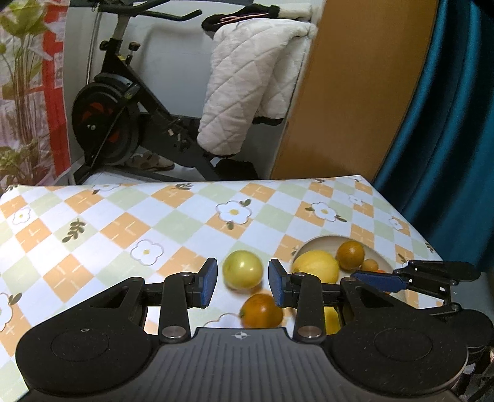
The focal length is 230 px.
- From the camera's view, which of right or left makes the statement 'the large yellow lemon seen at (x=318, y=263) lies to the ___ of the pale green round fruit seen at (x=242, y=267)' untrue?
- left
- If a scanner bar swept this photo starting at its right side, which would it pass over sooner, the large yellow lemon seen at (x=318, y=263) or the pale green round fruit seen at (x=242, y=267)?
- the large yellow lemon
